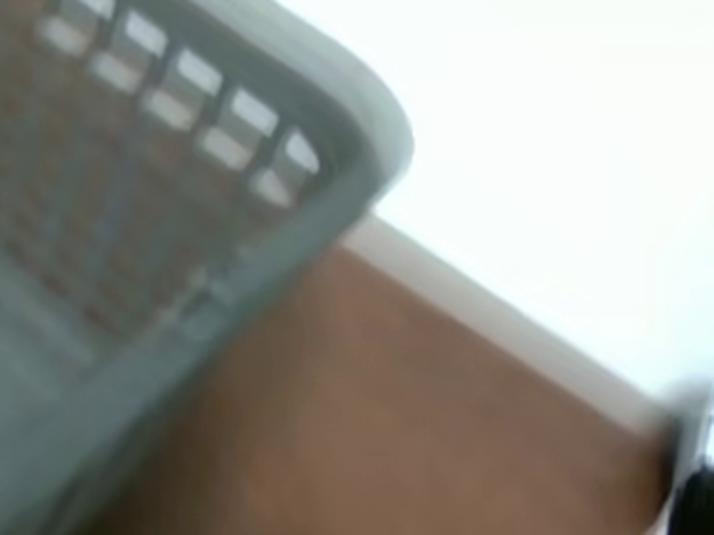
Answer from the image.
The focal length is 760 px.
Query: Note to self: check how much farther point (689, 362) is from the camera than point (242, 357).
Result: Close to 137 mm.
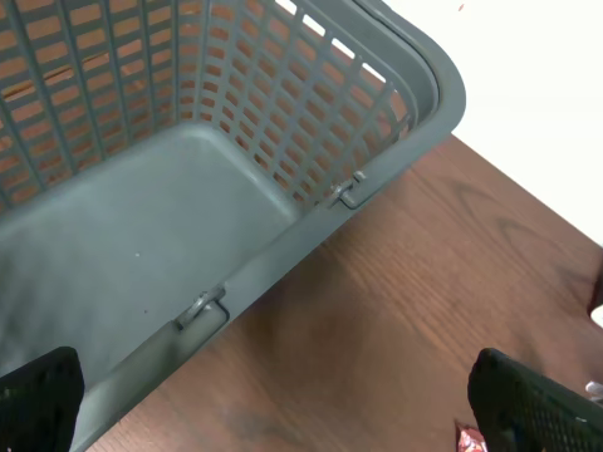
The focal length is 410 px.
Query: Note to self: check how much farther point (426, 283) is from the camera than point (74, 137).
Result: Close to 143 mm.
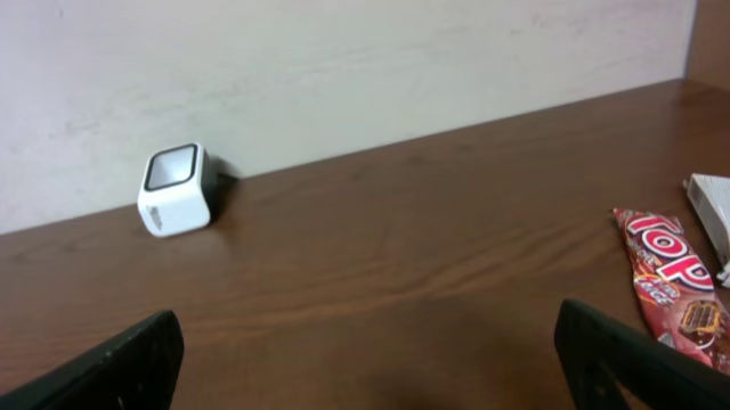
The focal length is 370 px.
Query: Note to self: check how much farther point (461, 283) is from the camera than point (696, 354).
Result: Close to 112 mm.
